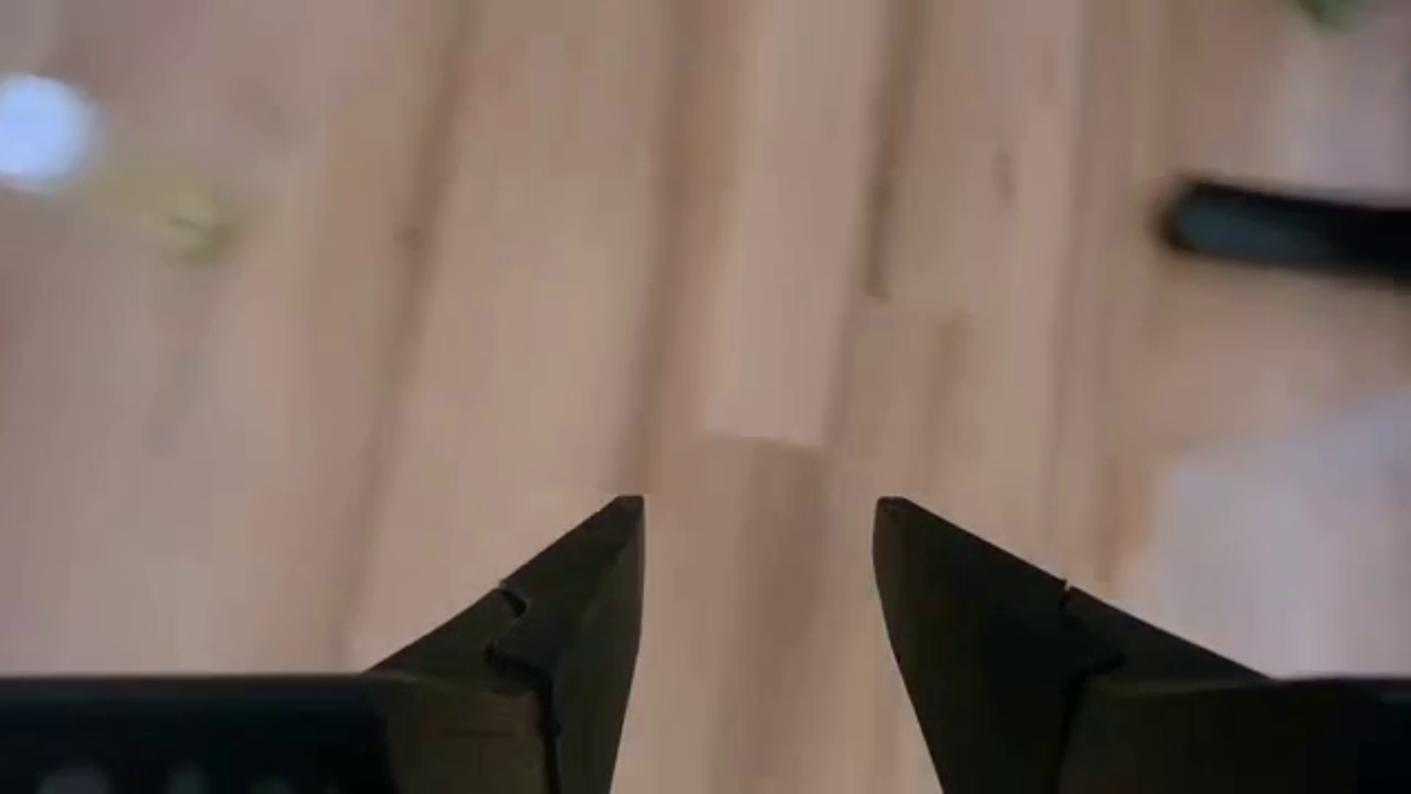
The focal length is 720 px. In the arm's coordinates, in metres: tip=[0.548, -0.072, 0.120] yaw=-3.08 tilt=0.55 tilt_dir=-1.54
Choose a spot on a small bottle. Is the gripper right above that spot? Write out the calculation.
Small bottle: pixel (67, 164)
Where the gripper would land: (727, 533)
Offset right in the image ≈ -0.162 m
Offset up in the image ≈ 0.084 m
Image right, in the arm's axes = (cos(yaw), sin(yaw)) = (cos(-3.08), sin(-3.08)) = (-0.998, -0.062)
Image up, in the arm's axes = (-sin(yaw), cos(yaw)) = (0.062, -0.998)
Move = offset right × image right + offset up × image up = -0.162 × (-0.998, -0.062) + 0.084 × (0.062, -0.998) = (0.167, -0.074) m
Goal = tip + move = (0.548, -0.072) + (0.167, -0.074) = (0.715, -0.146) m
Length of the move = √(0.167² + (-0.074)²) = 0.183 m
Lined up (within 0.02 m)? 0.183 ≥ 0.02, so no
